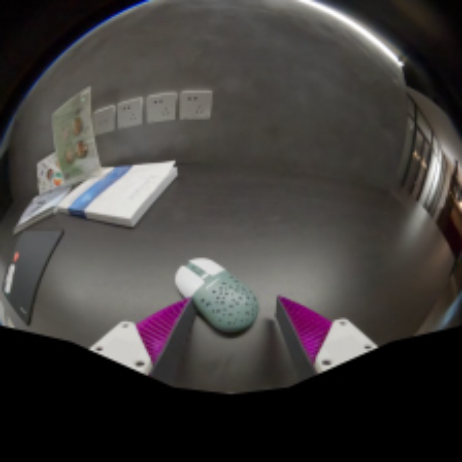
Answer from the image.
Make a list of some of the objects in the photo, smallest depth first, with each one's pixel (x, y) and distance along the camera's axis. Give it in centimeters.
- green and white computer mouse: [223, 302], 16.7 cm
- white booklet: [122, 194], 32.9 cm
- white wall socket: [104, 120], 37.0 cm
- white wall socket: [128, 112], 37.8 cm
- white wall socket: [161, 106], 39.0 cm
- white wall socket: [192, 104], 40.1 cm

